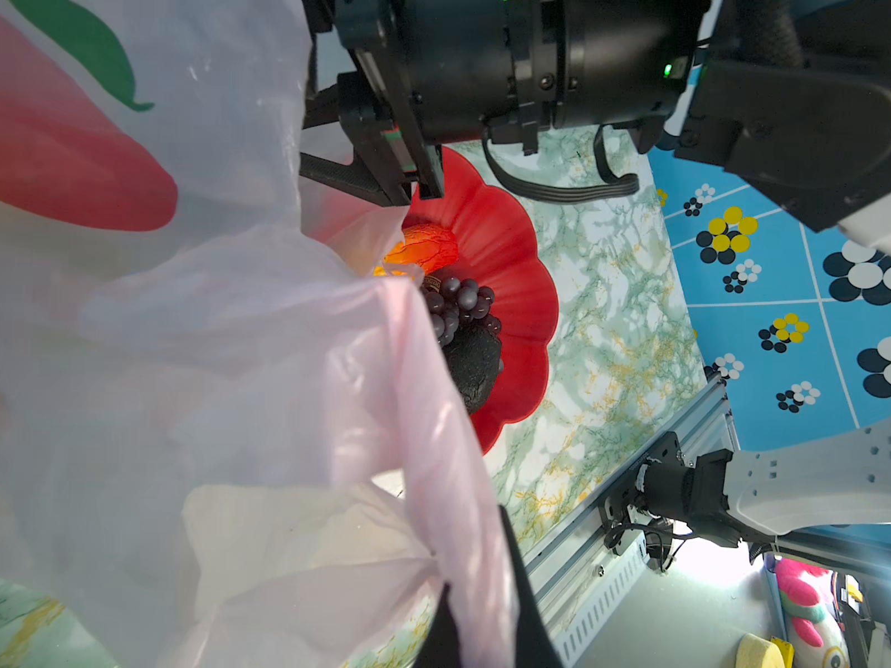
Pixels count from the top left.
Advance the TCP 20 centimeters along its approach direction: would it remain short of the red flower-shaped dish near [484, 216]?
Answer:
Yes
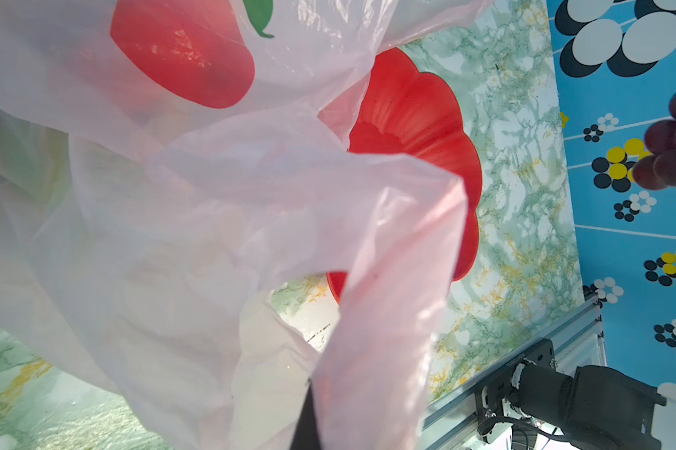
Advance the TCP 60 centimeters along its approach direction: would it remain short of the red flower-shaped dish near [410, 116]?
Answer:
No
